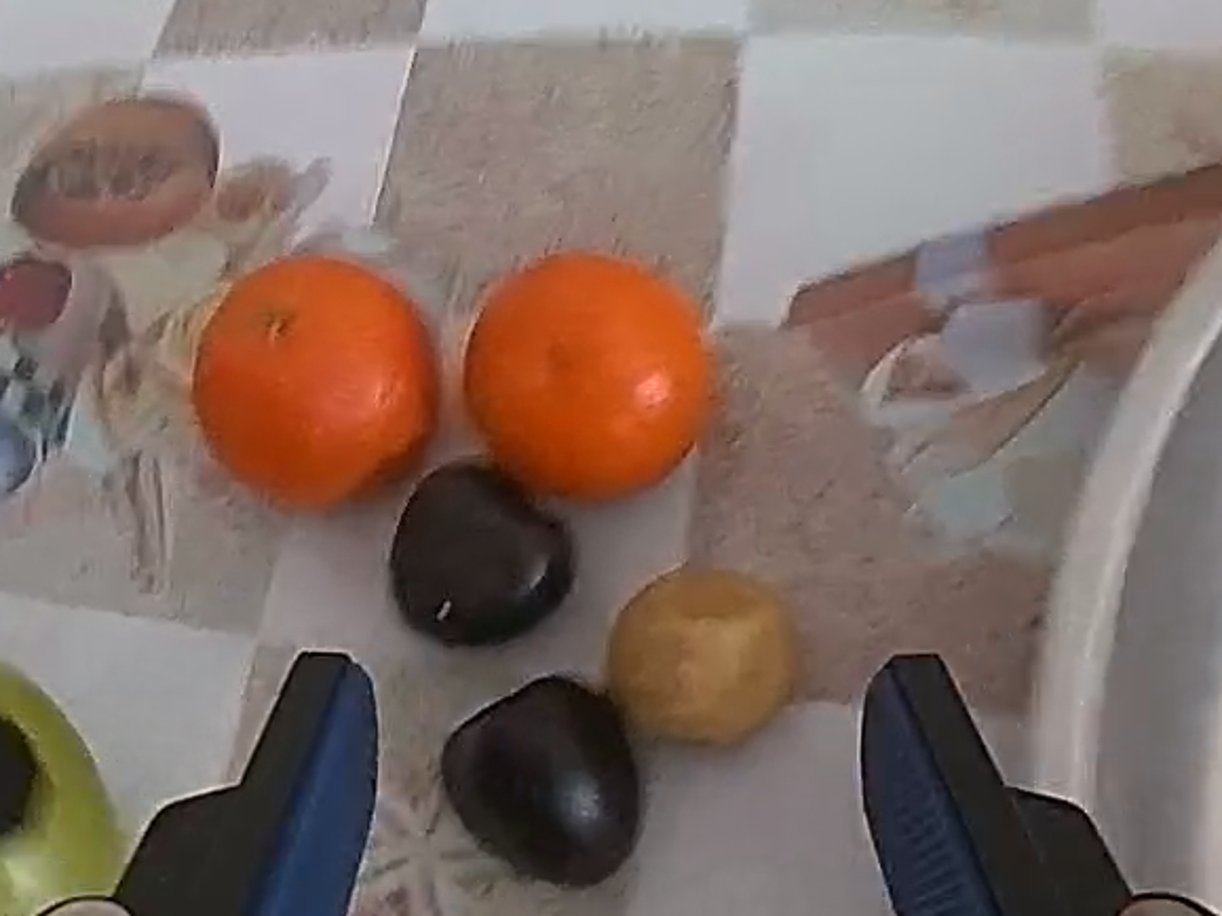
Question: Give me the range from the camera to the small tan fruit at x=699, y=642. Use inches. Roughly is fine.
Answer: 6 inches.

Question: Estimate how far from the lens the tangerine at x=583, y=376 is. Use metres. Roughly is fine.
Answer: 0.18 metres.

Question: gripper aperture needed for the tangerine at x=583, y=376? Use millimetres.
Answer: 36 millimetres.

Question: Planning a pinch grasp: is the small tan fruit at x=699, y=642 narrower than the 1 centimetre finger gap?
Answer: No.

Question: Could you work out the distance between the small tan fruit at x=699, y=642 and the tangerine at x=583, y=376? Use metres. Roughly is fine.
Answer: 0.04 metres.

